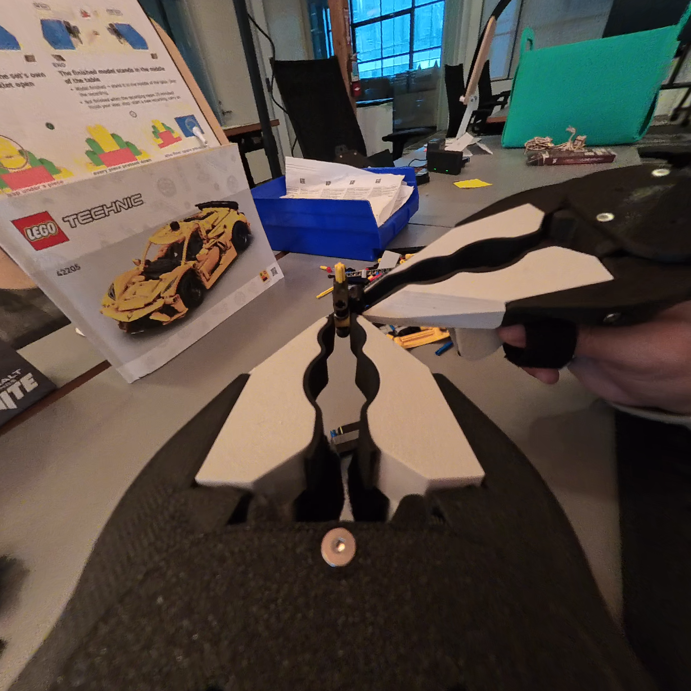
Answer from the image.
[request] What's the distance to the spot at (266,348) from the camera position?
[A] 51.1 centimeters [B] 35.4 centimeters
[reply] [B] 35.4 centimeters
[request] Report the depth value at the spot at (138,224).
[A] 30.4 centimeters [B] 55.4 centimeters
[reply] [A] 30.4 centimeters
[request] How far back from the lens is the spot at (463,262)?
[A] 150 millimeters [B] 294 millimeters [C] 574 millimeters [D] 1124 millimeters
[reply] [A] 150 millimeters
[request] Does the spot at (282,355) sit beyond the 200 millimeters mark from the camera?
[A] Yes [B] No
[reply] [B] No
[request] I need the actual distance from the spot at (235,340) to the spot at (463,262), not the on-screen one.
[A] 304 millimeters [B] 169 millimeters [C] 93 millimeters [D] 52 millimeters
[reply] [A] 304 millimeters
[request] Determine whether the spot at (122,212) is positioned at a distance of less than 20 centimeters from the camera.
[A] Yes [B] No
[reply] [B] No
